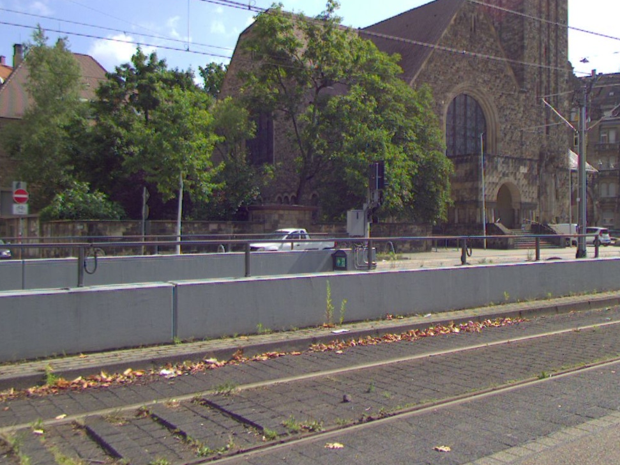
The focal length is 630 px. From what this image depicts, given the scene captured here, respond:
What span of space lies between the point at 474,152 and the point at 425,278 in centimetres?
3905

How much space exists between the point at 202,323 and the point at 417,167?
32420 millimetres

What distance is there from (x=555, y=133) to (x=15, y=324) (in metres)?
59.5

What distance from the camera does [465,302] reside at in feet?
32.6

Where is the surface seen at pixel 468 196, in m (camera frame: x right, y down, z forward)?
(11.94, -2.63, 46.82)

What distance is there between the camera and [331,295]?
27.4ft

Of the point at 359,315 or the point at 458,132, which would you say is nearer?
the point at 359,315

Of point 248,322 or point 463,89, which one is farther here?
point 463,89

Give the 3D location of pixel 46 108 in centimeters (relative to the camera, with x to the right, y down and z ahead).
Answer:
(-1781, -807, 4309)

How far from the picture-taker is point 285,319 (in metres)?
8.03

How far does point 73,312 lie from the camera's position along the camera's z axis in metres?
6.43

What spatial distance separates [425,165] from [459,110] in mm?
15384

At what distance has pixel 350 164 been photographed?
3126 cm

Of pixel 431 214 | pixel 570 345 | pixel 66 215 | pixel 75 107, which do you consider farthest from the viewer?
pixel 75 107

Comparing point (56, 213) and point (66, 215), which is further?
point (56, 213)

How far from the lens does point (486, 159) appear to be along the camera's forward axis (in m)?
47.1

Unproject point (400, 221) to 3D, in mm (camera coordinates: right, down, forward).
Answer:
(5489, -644, 37885)

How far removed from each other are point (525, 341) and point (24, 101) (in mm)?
48701

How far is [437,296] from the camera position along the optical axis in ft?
31.5

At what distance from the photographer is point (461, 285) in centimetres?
993

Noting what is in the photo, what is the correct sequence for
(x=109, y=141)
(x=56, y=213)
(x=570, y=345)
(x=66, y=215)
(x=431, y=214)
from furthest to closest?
1. (x=431, y=214)
2. (x=109, y=141)
3. (x=56, y=213)
4. (x=66, y=215)
5. (x=570, y=345)

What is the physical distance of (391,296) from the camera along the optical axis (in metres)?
9.00

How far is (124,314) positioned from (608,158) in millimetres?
82521
